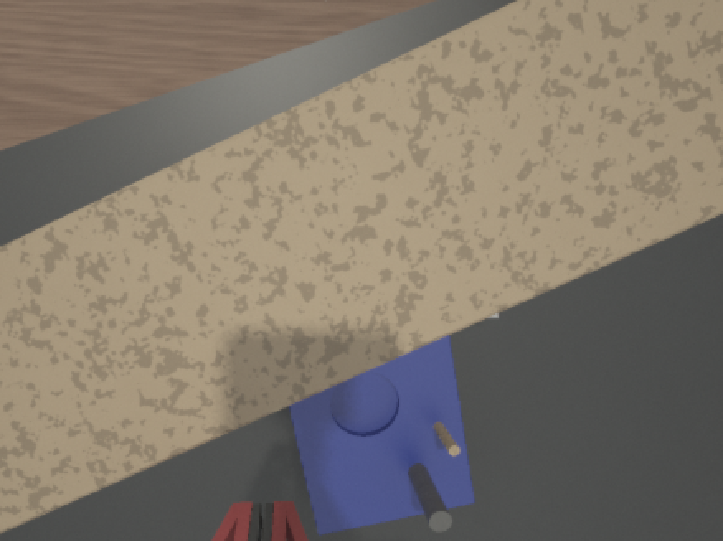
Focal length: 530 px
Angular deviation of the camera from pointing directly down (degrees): 11°
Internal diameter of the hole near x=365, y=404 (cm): 3 centimetres
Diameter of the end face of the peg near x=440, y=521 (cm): 1 centimetre
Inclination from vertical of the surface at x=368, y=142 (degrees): 90°
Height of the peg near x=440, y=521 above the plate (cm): 4 centimetres
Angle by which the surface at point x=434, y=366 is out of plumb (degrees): 90°
